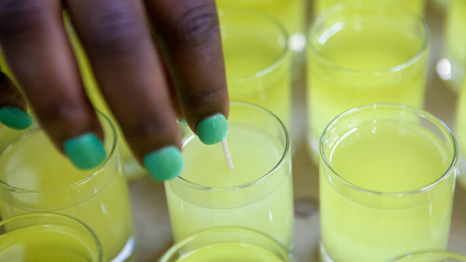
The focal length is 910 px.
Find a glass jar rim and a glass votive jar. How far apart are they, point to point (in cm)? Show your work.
Glass jar rim: pixel (392, 107), depth ≈ 36.6 cm
Glass votive jar: pixel (236, 184), depth ≈ 36.0 cm
Offset across the image ≈ 7.0 cm
Depth offset = 36.6 − 36.0 = 0.6 cm
Total distance = √(offset across the image² + depth offset²) = √(7.0² + 0.6²) = 7.0 cm
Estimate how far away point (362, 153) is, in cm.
36.7
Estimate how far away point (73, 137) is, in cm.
28.6
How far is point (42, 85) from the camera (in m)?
0.281
